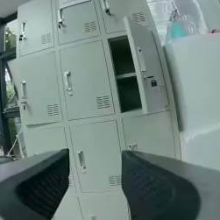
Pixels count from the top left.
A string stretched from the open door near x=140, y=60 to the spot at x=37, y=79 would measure 61.2cm.
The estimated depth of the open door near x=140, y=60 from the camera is 52.8cm.
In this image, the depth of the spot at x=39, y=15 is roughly 68.2cm.
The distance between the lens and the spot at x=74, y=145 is 75.7cm.
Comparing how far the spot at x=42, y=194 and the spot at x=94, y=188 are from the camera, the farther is the spot at x=94, y=188.
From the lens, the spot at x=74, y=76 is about 71.8cm away.
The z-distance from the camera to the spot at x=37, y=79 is 72.0cm.
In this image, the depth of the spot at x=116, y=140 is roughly 75.2cm.
